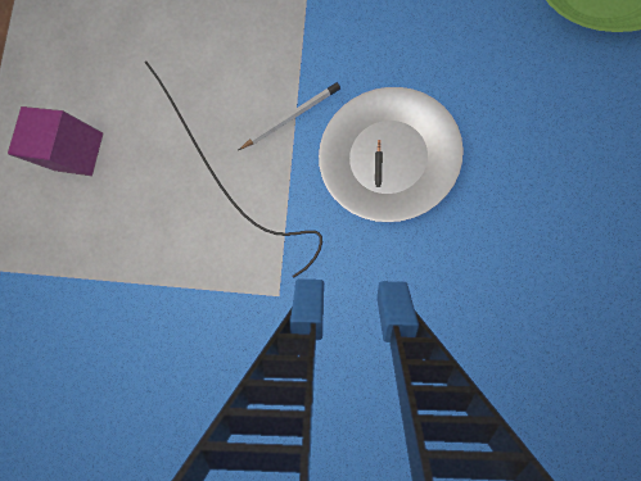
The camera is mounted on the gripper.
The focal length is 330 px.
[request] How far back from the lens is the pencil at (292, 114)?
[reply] 37.1 centimetres.
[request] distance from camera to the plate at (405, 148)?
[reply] 34.9 centimetres.
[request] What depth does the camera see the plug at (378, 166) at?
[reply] 34.3 centimetres.
